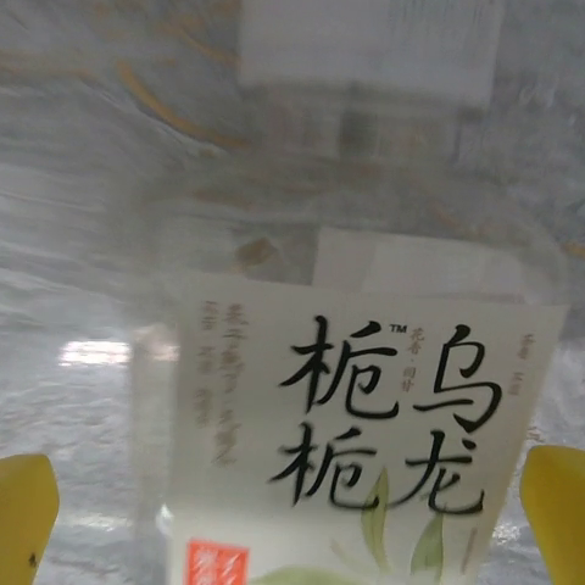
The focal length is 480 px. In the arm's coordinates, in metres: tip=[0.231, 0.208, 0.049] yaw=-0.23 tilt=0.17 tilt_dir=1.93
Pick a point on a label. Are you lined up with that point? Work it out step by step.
Label: at (368, 402)
Going straight down, the gripper lands at: (289, 473)
Offset right in the picture ≈ 0.013 m
Offset up in the picture ≈ 0.025 m
Picture right, in the arm's axes = (cos(yaw), sin(yaw)) = (cos(-0.23), sin(-0.23)) = (0.974, -0.228)
Picture up, in the arm's axes = (-sin(yaw), cos(yaw)) = (0.228, 0.974)
Move = offset right · picture right + offset up · picture up = 0.013 · (0.974, -0.228) + 0.025 · (0.228, 0.974) = (0.018, 0.021) m
Target = tip + move = (0.231, 0.208) + (0.018, 0.021) = (0.249, 0.229) m
Length of the move = √(0.018² + 0.021²) = 0.028 m
Lined up (within 0.02 m)? 0.028 ≥ 0.02, so no
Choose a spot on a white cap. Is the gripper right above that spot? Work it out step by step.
White cap: at (368, 49)
Going straight down, the gripper lands at: (289, 473)
Offset right in the picture ≈ 0.015 m
Offset up in the picture ≈ 0.081 m
Picture right, in the arm's axes = (cos(yaw), sin(yaw)) = (cos(-0.23), sin(-0.23)) = (0.974, -0.228)
Picture up, in the arm's axes = (-sin(yaw), cos(yaw)) = (0.228, 0.974)
Move = offset right · picture right + offset up · picture up = 0.015 · (0.974, -0.228) + 0.081 · (0.228, 0.974) = (0.033, 0.075) m
Target = tip + move = (0.231, 0.208) + (0.033, 0.075) = (0.264, 0.283) m
Length of the move = √(0.033² + 0.075²) = 0.082 m
Lined up (within 0.02 m)? 0.082 ≥ 0.02, so no
